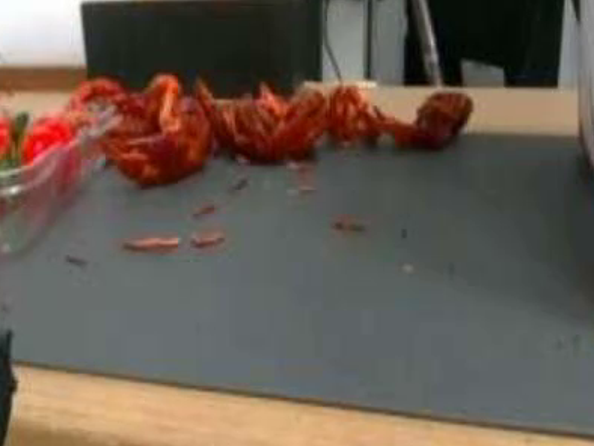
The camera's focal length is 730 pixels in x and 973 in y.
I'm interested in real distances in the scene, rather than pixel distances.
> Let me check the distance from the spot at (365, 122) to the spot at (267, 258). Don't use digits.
twenty-four centimetres
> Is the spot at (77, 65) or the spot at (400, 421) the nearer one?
the spot at (400, 421)
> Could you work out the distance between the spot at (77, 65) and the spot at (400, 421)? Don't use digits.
seventy-six centimetres
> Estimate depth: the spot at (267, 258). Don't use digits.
thirty-seven centimetres
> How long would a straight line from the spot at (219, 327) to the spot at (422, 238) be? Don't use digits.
fourteen centimetres
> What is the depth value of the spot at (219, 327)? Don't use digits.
thirty centimetres
